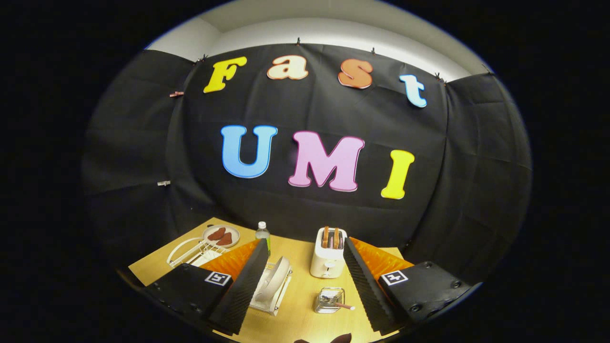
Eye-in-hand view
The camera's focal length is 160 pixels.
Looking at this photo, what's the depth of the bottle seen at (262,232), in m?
Roughly 0.527 meters.
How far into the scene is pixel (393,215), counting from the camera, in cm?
Close to 78.8 centimeters.
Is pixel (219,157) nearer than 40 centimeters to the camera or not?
No.
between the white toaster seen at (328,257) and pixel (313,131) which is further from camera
Pixel (313,131) lies farther out.
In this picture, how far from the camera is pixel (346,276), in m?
That's 0.487 meters.
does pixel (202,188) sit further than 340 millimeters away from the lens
Yes.
